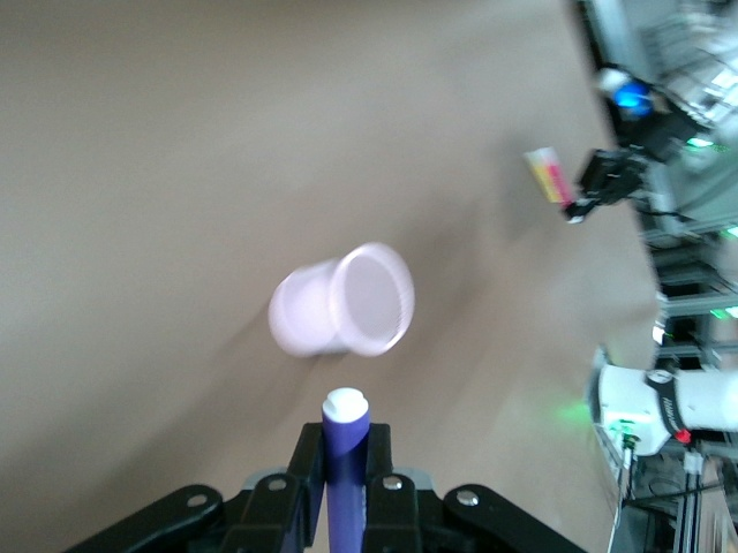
I'd like to know which is nearer the camera: the pen at (344,472) or point (447,419).
the pen at (344,472)
Estimate how far point (480,295) lies from the pen at (344,472) in the physical scene. Use inches. Roughly is fine. Say it as you would aloud.
twenty-three inches
What's the camera depth reading for point (134,121) (inches)? Roughly is fine. Say it as you would aloud.
fourteen inches
When you look at this picture and think about how far things are from the camera, which would you say is nearer, point (250,37) or point (346,123)?
point (250,37)
